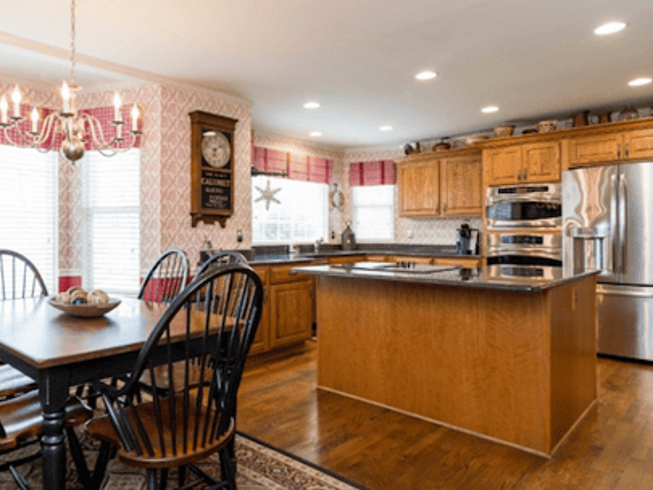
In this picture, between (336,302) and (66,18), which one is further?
(336,302)

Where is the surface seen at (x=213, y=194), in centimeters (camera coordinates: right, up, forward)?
(-102, 45, 426)

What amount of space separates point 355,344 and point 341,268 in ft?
1.73

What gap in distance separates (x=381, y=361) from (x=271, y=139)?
3.69 m

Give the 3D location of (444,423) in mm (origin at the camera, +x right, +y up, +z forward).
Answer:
(682, -1054, 3053)

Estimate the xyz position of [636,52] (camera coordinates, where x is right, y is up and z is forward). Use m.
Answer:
(2.11, 1.33, 3.59)

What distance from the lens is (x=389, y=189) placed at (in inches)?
279

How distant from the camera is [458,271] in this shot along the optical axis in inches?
127

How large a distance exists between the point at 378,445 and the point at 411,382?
0.56 metres

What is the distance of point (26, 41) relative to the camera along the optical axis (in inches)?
116

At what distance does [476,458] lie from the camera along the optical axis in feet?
8.69

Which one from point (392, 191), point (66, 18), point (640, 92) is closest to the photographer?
point (66, 18)

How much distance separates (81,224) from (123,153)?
2.39 feet

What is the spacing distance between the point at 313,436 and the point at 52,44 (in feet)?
9.90

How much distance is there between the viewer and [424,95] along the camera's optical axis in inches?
180

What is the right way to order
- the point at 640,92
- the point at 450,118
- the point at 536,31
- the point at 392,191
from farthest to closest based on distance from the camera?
the point at 392,191, the point at 450,118, the point at 640,92, the point at 536,31

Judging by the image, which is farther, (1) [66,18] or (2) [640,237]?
(2) [640,237]

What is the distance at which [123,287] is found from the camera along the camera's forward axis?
3.99m

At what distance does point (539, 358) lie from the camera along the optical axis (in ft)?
8.87

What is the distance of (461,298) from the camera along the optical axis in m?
2.95

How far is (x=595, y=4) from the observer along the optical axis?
281 cm

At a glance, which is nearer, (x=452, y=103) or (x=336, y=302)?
(x=336, y=302)

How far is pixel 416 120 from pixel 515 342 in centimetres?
336
